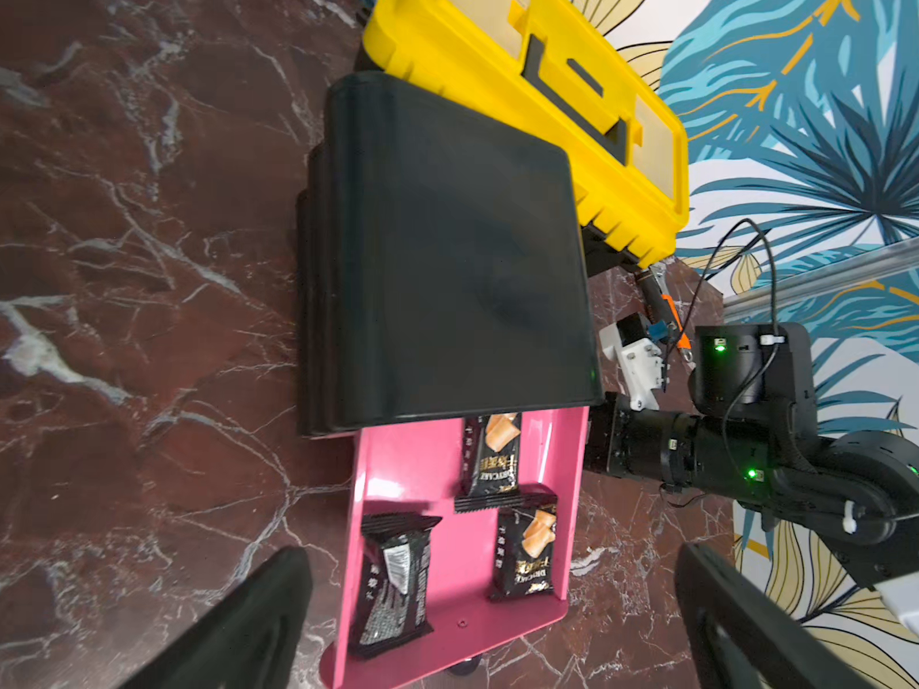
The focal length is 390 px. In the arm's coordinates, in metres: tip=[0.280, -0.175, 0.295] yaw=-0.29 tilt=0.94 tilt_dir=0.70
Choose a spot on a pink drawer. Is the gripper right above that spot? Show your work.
Pink drawer: pixel (407, 471)
Where the gripper would land: (282, 489)
Gap right in the image ~ 0.050 m
Gap up in the image ~ 0.016 m
Image right, in the arm's axes = (cos(yaw), sin(yaw)) = (cos(-0.29), sin(-0.29)) = (0.958, -0.286)
Image up, in the arm's axes = (-sin(yaw), cos(yaw)) = (0.286, 0.958)
Move = gap right * image right + gap up * image up = 0.050 * (0.958, -0.286) + 0.016 * (0.286, 0.958) = (0.052, 0.001) m
Target = tip + move = (0.280, -0.175) + (0.052, 0.001) = (0.332, -0.174) m
Distance to move = sqrt(0.052**2 + 0.001**2) = 0.052 m
Lined up (within 0.02 m)? 0.052 >= 0.02, so no
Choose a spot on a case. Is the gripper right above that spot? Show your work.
Case: pixel (493, 459)
Where the gripper would land: (282, 489)
Gap right in the image ~ 0.105 m
Gap up in the image ~ 0.022 m
Image right, in the arm's axes = (cos(yaw), sin(yaw)) = (cos(-0.29), sin(-0.29)) = (0.958, -0.286)
Image up, in the arm's axes = (-sin(yaw), cos(yaw)) = (0.286, 0.958)
Move = gap right * image right + gap up * image up = 0.105 * (0.958, -0.286) + 0.022 * (0.286, 0.958) = (0.107, -0.009) m
Target = tip + move = (0.280, -0.175) + (0.107, -0.009) = (0.387, -0.184) m
Distance to move = sqrt(0.107**2 + (-0.009)**2) = 0.107 m
Lined up (within 0.02 m)? 0.107 >= 0.02, so no
